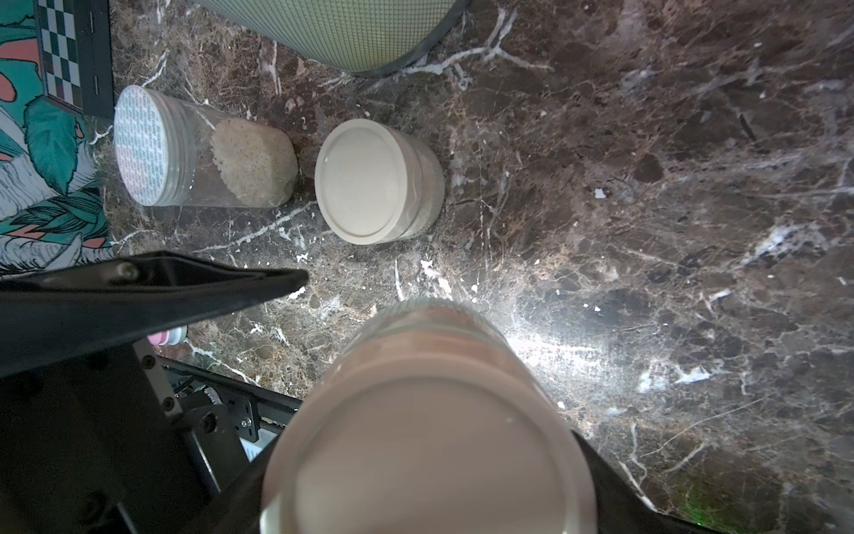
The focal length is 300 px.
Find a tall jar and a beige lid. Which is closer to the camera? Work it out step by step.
Tall jar: pixel (197, 156), depth ≈ 23.9 cm
Beige lid: pixel (366, 173), depth ≈ 20.4 cm
Depths: 20.4 < 23.9
Closer: beige lid
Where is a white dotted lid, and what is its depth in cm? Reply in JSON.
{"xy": [138, 123], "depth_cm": 22.9}
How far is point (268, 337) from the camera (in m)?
0.40
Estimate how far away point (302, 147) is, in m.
0.32
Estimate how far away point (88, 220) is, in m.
0.56
